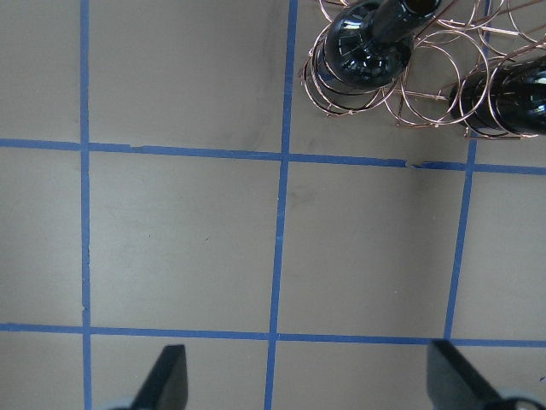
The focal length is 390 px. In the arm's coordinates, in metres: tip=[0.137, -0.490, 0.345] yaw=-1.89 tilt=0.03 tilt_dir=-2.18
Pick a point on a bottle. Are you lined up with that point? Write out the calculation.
Bottle: at (518, 87)
Where the gripper would land: (276, 223)
Error right in the picture ≈ 0.213 m
Error up in the picture ≈ 0.141 m
Picture right, in the arm's axes = (cos(yaw), sin(yaw)) = (cos(-1.89), sin(-1.89)) = (-0.314, -0.949)
Picture up, in the arm's axes = (-sin(yaw), cos(yaw)) = (0.949, -0.314)
Move = error right × picture right + error up × picture up = 0.213 × (-0.314, -0.949) + 0.141 × (0.949, -0.314) = (0.067, -0.246) m
Target = tip + move = (0.137, -0.490) + (0.067, -0.246) = (0.204, -0.736) m
Length of the move = √(0.067² + (-0.246)²) = 0.255 m
Lined up (within 0.02 m)? 0.255 ≥ 0.02, so no
